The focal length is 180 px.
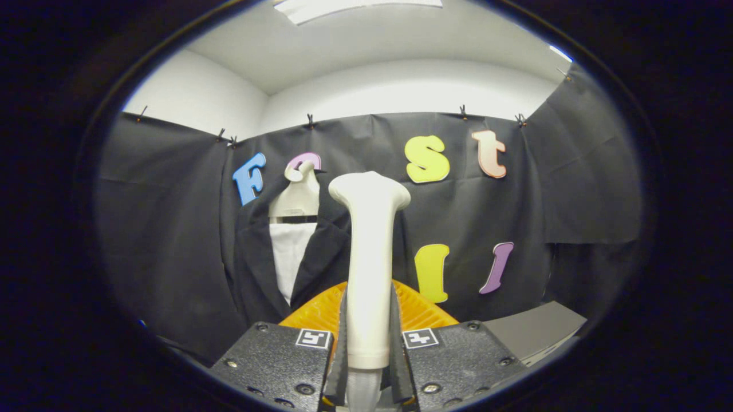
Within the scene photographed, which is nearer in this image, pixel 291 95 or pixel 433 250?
pixel 433 250

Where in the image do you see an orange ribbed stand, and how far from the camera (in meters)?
[421, 312], 0.093 meters

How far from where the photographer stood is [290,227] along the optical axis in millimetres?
331

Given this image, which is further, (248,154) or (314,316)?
(248,154)

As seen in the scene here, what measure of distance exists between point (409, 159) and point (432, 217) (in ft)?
0.96

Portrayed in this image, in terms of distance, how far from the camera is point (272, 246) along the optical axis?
1.088 ft

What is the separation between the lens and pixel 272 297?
0.28 meters

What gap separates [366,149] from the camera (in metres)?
0.81

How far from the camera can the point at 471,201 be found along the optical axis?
2.209ft

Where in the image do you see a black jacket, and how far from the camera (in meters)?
(257, 268), 0.303 meters

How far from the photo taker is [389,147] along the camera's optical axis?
782 millimetres

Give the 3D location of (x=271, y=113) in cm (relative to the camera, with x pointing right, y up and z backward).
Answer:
(-87.0, 95.6, -121.0)

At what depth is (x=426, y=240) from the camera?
69.9 cm

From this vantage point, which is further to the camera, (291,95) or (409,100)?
(291,95)

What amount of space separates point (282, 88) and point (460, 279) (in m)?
2.36

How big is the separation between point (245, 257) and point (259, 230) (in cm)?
7.7

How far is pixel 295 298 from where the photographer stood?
0.926 ft

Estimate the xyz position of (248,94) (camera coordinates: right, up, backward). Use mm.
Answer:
(-1243, 1324, -1140)

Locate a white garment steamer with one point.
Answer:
(370, 257)

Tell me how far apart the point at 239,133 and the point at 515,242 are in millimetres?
2034
